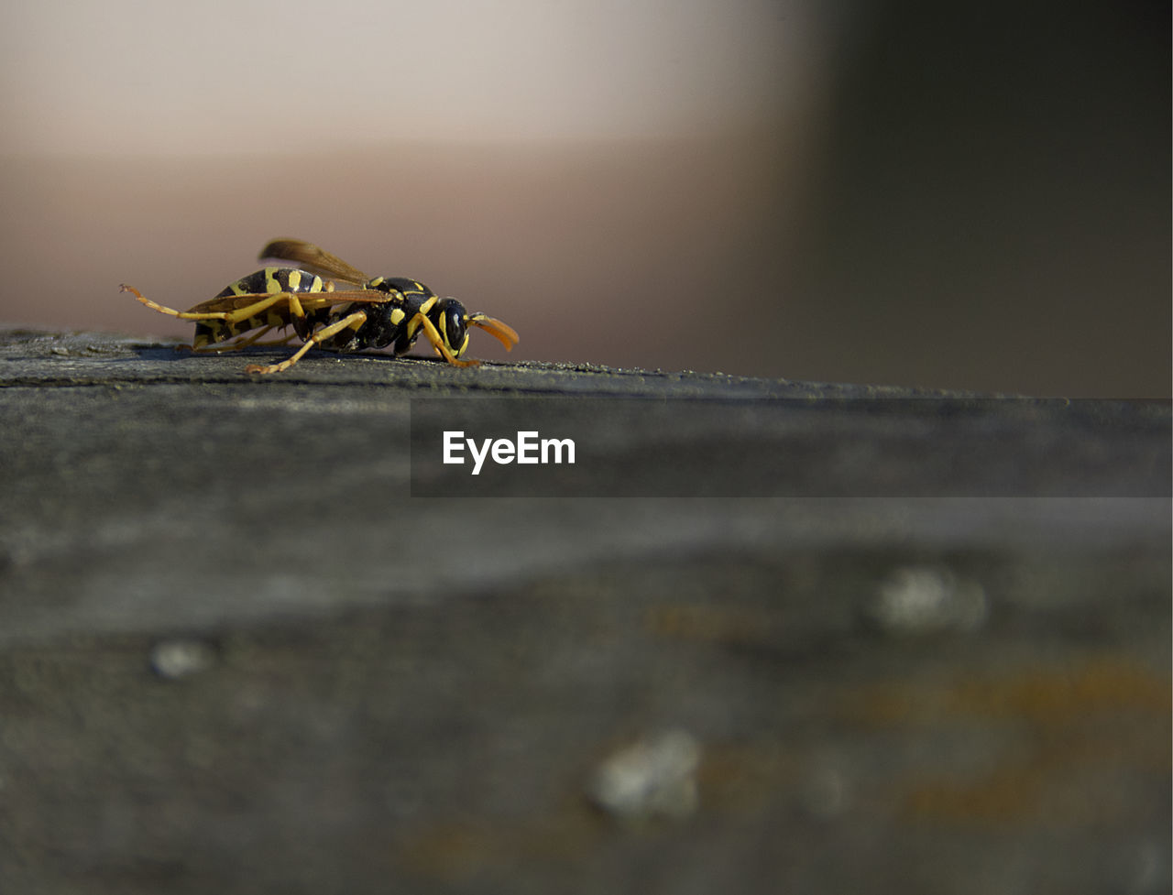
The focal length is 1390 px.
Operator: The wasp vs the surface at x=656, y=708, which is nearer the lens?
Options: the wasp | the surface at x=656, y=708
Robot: the surface at x=656, y=708
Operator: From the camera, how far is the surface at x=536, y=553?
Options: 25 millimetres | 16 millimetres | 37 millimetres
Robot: 37 millimetres
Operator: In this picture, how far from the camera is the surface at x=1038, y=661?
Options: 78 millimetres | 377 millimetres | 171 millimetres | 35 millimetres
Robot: 35 millimetres
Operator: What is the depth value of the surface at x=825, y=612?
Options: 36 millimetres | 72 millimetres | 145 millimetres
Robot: 36 millimetres
